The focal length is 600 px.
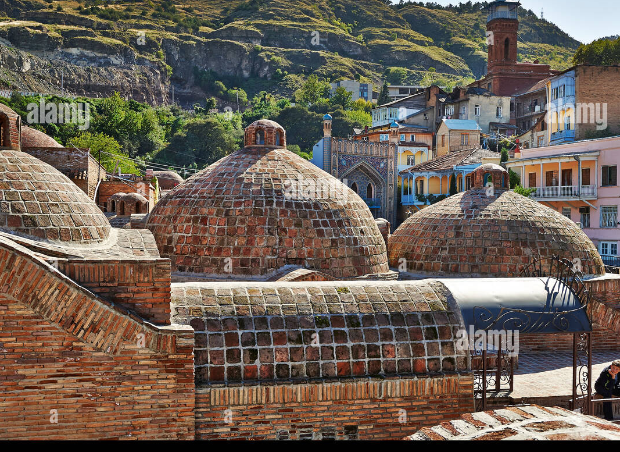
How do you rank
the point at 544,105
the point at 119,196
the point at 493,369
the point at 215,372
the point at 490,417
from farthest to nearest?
the point at 544,105
the point at 119,196
the point at 493,369
the point at 215,372
the point at 490,417

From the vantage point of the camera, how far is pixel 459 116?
181 ft

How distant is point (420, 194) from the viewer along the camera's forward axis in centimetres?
4102

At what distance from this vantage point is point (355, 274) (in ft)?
43.5

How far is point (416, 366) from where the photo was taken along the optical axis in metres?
8.12

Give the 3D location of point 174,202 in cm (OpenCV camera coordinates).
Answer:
(-315, -54, 1392)

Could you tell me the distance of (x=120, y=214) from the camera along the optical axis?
2309cm

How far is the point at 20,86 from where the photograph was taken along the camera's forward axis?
69.1m

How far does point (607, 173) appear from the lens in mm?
31599

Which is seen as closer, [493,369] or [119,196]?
[493,369]

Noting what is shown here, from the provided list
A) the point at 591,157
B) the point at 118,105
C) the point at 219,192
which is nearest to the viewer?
the point at 219,192

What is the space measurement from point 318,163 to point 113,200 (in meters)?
15.8

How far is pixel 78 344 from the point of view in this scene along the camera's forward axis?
7030 mm

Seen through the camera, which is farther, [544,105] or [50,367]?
[544,105]

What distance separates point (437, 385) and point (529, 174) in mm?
30892

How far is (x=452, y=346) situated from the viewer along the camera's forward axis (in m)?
8.33

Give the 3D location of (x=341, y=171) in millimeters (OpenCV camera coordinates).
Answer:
(1951, -3359, 37062)

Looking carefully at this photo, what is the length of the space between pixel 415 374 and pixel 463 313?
1188mm

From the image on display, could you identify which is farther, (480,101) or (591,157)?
(480,101)

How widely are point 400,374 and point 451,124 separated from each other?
4432 cm

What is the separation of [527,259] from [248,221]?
7.17m

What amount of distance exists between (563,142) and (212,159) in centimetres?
3280

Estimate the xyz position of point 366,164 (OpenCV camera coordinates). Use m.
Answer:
(3.66, -3.96, 38.66)
